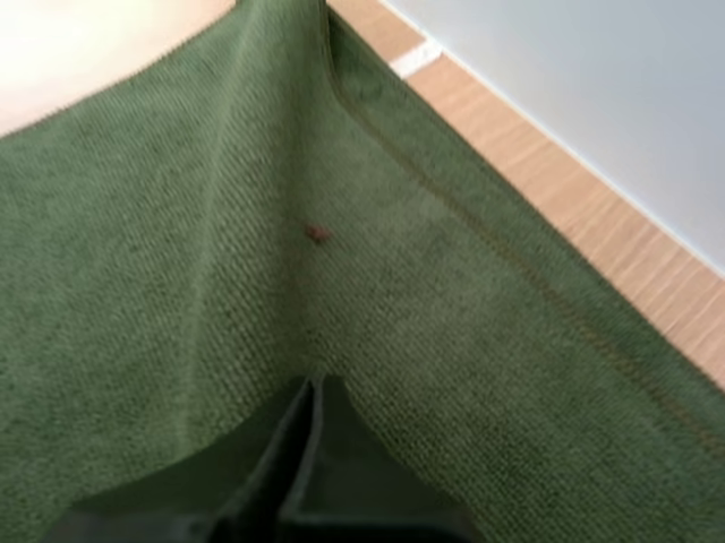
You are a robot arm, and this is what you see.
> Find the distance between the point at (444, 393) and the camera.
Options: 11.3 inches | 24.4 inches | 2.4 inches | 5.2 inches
5.2 inches
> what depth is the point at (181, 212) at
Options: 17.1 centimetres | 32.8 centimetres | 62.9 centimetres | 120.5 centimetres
17.1 centimetres
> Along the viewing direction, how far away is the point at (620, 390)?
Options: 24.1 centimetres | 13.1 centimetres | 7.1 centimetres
13.1 centimetres
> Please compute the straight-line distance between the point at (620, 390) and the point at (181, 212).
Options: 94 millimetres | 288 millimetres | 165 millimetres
165 millimetres
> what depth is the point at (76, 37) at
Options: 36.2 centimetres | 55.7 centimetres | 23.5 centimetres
23.5 centimetres
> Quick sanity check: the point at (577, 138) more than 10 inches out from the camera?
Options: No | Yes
No
